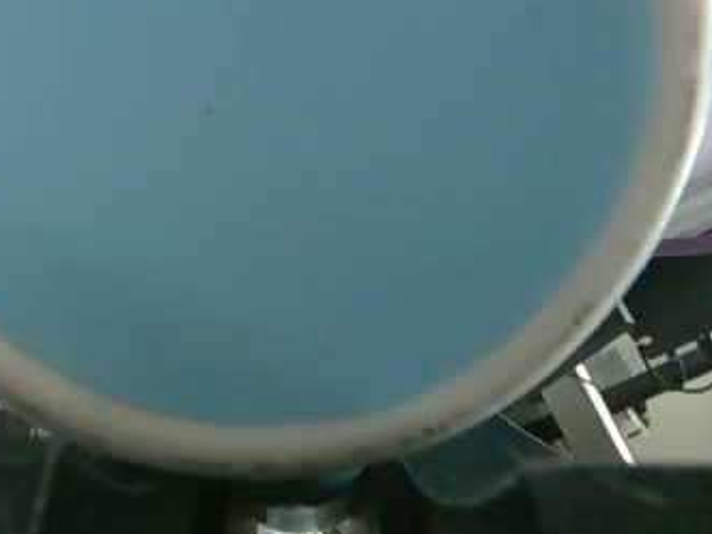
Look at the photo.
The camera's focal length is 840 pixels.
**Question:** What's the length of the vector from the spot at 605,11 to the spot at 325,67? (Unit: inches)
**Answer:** 0.9

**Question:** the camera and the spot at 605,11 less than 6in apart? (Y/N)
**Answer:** Y

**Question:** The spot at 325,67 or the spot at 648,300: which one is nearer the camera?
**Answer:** spot at 325,67

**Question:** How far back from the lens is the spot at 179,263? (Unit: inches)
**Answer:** 2.8

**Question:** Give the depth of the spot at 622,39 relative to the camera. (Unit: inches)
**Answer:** 2.8

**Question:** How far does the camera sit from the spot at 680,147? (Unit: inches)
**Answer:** 2.8

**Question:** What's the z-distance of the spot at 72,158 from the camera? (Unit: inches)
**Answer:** 2.7

